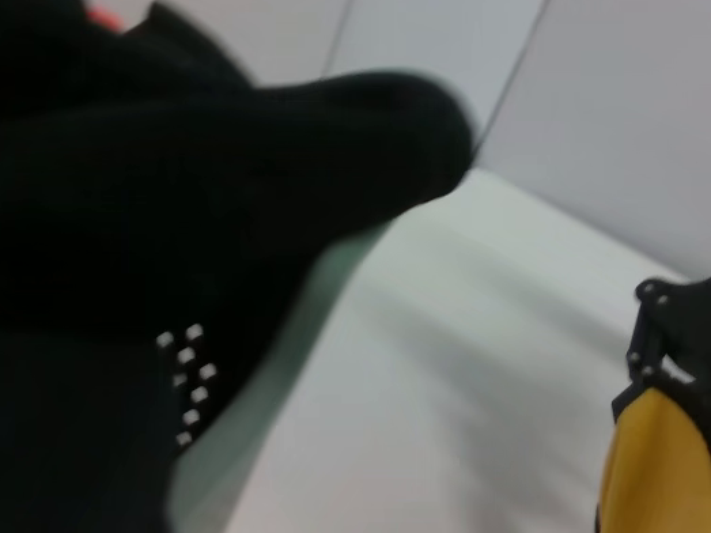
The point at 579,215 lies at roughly 90.0 centimetres from the camera.
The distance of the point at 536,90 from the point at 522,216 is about 13.8 centimetres.
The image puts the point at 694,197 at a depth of 84.8 centimetres.
